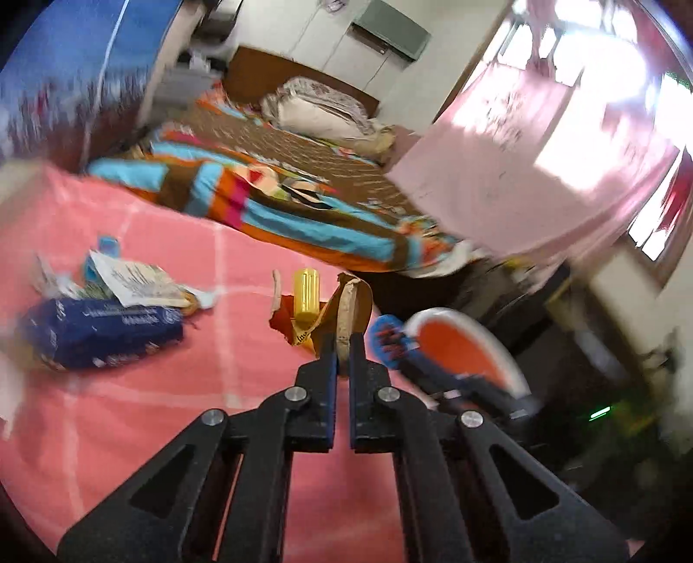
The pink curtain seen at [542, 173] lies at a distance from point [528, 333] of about 750 millimeters.
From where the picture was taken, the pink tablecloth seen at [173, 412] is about 115 millimeters away.
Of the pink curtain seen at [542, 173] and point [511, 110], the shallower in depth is the pink curtain seen at [542, 173].
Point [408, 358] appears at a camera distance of 188 millimeters.
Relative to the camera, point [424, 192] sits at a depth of 1537 millimeters.
